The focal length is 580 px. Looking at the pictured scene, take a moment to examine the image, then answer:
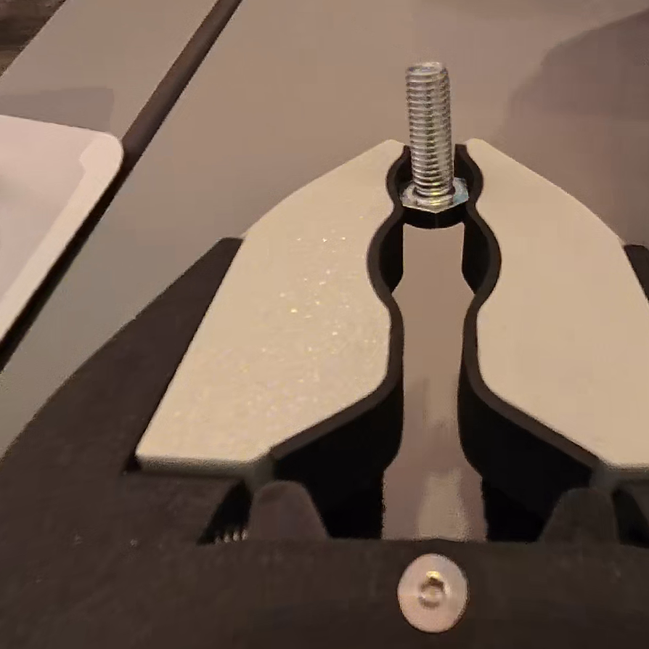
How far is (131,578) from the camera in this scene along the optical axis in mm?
65

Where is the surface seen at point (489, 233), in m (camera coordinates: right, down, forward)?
(0.028, -0.016, 0.093)

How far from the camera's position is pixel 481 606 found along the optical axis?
0.054m

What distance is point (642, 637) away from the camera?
0.165 feet

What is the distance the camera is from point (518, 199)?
9.9cm

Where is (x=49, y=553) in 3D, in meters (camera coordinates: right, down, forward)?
(-0.024, 0.019, 0.068)

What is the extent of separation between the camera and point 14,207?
399 mm

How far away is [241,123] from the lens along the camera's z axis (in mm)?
358

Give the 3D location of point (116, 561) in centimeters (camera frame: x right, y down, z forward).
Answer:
(-1.7, 2.0, 6.6)

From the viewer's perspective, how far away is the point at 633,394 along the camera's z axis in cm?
6.9

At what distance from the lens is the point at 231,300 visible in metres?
0.089

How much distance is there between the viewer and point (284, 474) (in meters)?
0.072
